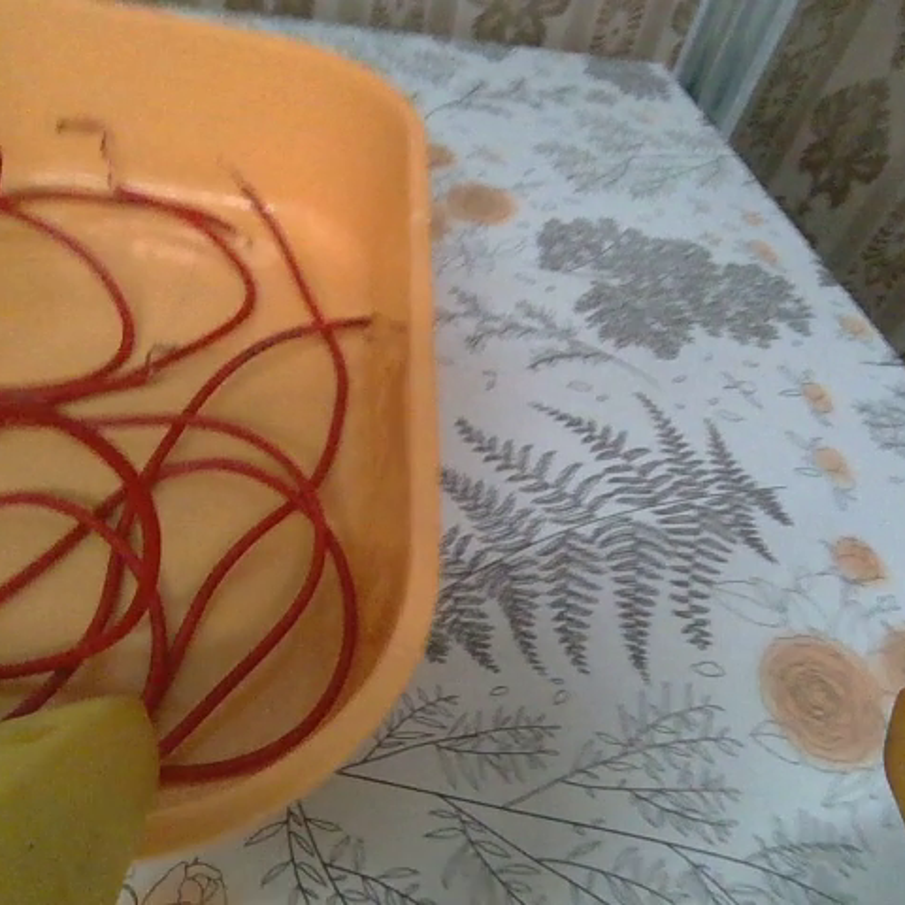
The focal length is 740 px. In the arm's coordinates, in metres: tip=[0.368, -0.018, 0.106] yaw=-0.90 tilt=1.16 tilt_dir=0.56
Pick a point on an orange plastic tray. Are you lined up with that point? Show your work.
Orange plastic tray: at (198, 102)
Spot straight below the gripper: (423, 880)
Gap right in the picture ≈ -0.098 m
Gap up in the picture ≈ 0.221 m
Picture right, in the arm's axes = (cos(yaw), sin(yaw)) = (cos(-0.90), sin(-0.90)) = (0.622, -0.783)
Picture up, in the arm's axes = (-sin(yaw), cos(yaw)) = (0.783, 0.622)
Move = gap right × picture right + gap up × picture up = -0.098 × (0.622, -0.783) + 0.221 × (0.783, 0.622) = (0.112, 0.214) m
Goal = tip + move = (0.368, -0.018) + (0.112, 0.214) = (0.480, 0.196) m
Length of the move = √(0.112² + 0.214²) = 0.242 m
Lined up (within 0.02 m)? 0.242 ≥ 0.02, so no
